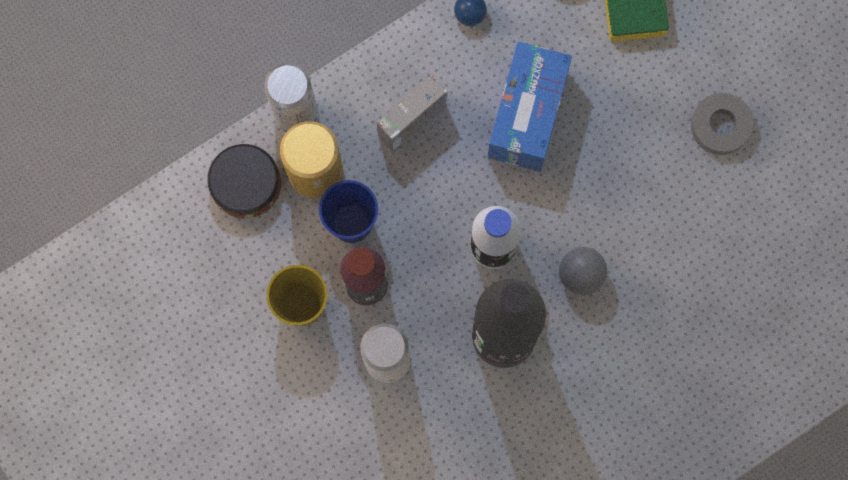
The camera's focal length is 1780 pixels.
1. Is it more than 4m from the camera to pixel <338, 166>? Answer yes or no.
no
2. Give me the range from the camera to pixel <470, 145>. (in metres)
It's 2.14m away.
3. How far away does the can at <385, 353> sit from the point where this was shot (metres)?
1.96m, roughly.
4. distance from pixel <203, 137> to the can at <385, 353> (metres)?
1.19m or so.
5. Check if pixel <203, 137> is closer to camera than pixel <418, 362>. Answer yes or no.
no
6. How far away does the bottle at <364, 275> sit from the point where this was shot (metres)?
The camera is 1.96m from the bottle at <364, 275>.
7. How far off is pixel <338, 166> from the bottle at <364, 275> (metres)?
Roughly 0.16m in a straight line.
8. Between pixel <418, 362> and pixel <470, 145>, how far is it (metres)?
Somewhere around 0.27m.
